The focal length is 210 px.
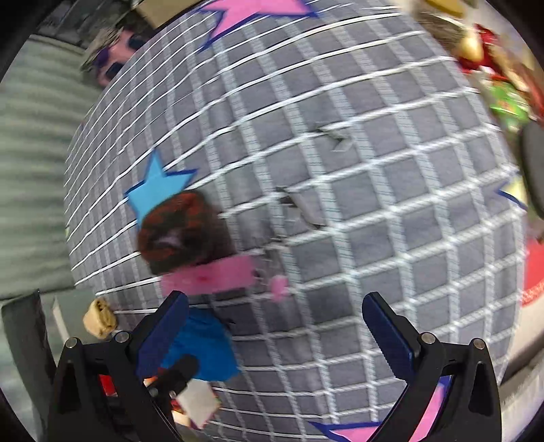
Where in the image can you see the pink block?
(211,275)

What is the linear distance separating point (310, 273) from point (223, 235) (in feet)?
0.28

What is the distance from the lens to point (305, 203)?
163 mm

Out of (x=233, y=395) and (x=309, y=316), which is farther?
(x=233, y=395)

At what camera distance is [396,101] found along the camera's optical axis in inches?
5.00

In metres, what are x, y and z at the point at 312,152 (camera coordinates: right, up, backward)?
(0.031, 0.064, -0.158)

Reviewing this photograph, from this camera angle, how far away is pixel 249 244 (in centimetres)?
18.0

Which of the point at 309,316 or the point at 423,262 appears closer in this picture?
the point at 423,262

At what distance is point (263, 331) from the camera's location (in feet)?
0.59

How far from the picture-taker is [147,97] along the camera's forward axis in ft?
0.74

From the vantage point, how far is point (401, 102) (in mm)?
125

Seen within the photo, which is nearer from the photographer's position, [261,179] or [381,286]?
[381,286]

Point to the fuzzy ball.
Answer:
(184, 231)

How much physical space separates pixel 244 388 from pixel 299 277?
0.16 meters

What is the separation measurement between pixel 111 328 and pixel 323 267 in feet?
1.28

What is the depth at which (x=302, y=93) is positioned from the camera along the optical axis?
15.6cm

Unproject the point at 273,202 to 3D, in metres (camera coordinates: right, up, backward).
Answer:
(-0.001, 0.025, -0.171)

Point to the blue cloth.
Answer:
(207, 354)

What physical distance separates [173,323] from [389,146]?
0.600 feet

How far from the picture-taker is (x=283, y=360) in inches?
6.96
